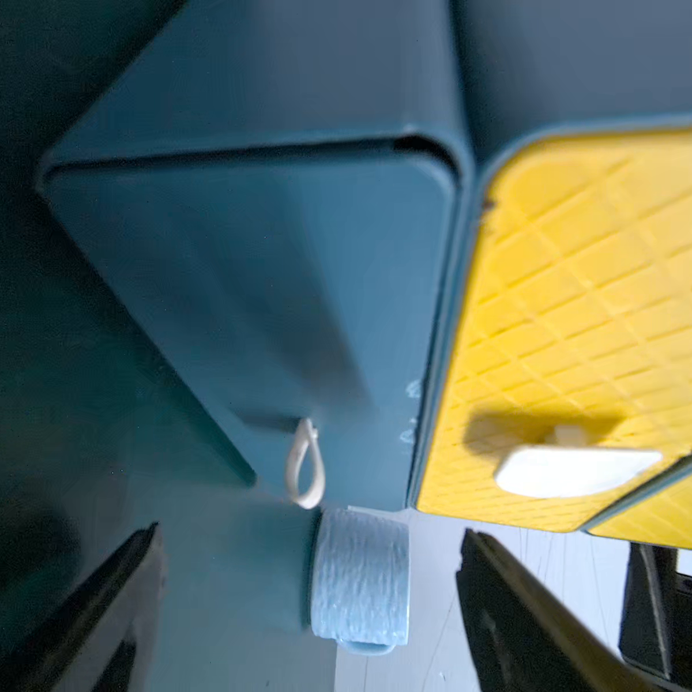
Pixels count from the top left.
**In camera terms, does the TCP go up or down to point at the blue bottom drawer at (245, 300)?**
up

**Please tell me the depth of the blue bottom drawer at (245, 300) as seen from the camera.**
7.9 cm

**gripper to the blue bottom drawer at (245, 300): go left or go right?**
left

